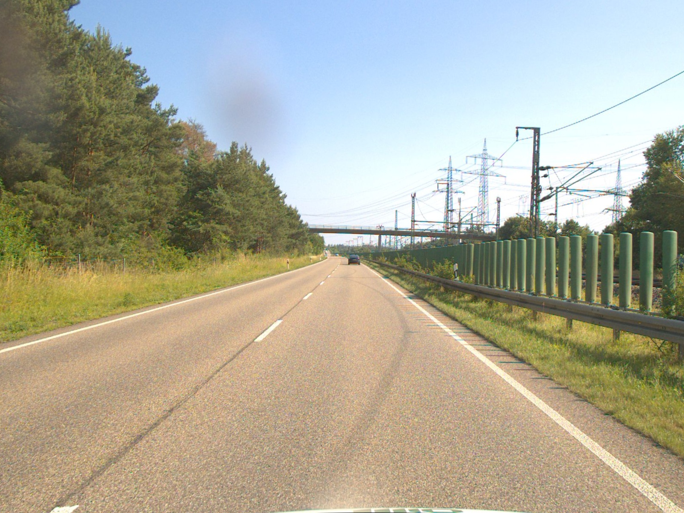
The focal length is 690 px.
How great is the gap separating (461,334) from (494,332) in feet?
2.78

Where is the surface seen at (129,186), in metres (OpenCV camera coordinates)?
(-11.09, -3.50, 36.53)

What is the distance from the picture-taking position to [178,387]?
7.99 meters

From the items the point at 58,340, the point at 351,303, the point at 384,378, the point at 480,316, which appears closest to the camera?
the point at 384,378

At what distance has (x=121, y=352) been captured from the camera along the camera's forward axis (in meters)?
11.0

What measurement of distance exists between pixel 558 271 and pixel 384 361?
6.20 metres

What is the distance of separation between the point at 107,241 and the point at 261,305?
588 inches

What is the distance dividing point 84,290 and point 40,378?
13359 millimetres

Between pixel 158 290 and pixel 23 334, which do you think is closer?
pixel 23 334

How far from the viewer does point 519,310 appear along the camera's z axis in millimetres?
17456

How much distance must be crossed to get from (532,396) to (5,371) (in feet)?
22.0

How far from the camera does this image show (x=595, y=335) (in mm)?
12841

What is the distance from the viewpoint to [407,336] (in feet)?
43.4

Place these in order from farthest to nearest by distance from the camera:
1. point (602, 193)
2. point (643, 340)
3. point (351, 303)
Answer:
point (602, 193) > point (351, 303) > point (643, 340)

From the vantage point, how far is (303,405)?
7.16m

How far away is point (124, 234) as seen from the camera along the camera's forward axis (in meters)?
39.0

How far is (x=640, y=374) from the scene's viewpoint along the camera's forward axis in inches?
348

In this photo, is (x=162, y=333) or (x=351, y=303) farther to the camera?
(x=351, y=303)

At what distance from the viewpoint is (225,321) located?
1612 centimetres

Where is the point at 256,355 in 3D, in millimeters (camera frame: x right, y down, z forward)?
(-1292, 1431, 10505)

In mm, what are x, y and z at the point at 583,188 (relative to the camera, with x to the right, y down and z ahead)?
(16815, -4527, 47365)

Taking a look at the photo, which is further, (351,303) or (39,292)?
(351,303)

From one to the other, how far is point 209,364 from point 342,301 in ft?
45.1
